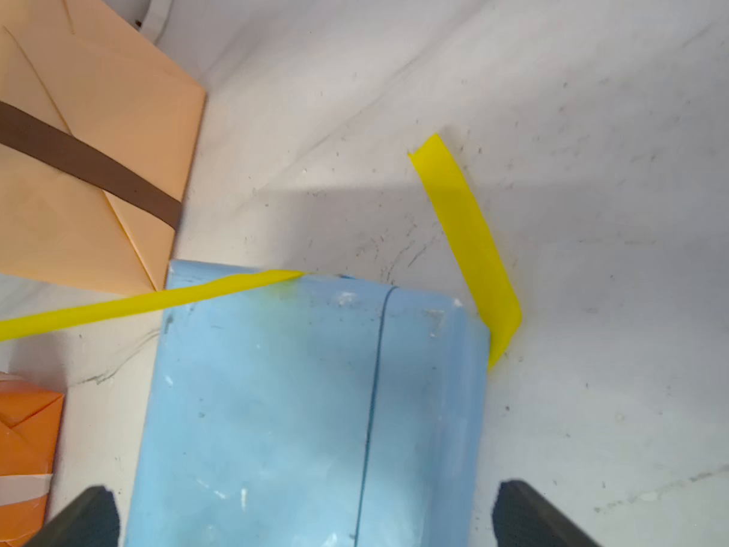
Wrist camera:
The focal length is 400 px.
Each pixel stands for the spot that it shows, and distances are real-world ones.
Calculate the distance from pixel (315, 153) to pixel (273, 121). Tell me briefly.
Answer:
That's roughly 0.047 m.
Pixel (315, 153) and pixel (614, 152): which is further from the camera? Tell me briefly.
Answer:
I'd go with pixel (315, 153).
Does the camera see pixel (457, 53) from a shorter distance than pixel (273, 121)?
Answer:
Yes.
